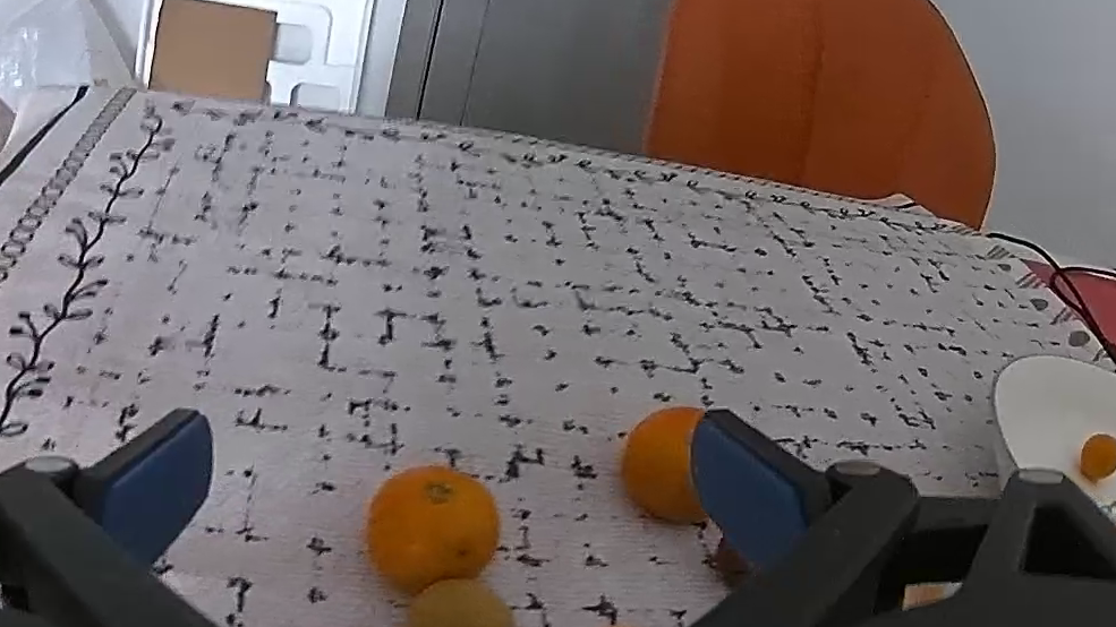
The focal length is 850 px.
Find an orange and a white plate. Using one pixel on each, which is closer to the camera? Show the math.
Orange: at (429, 530), depth ≈ 21.8 cm
White plate: at (1053, 402), depth ≈ 34.2 cm
Compare the depths: 21.8 < 34.2
Closer: orange
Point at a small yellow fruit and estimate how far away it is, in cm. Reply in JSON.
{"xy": [449, 616], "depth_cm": 20.1}
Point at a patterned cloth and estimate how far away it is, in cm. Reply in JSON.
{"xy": [366, 300], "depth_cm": 34.9}
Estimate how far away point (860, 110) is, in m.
0.86
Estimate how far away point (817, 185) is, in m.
0.87
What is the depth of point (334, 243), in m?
0.39
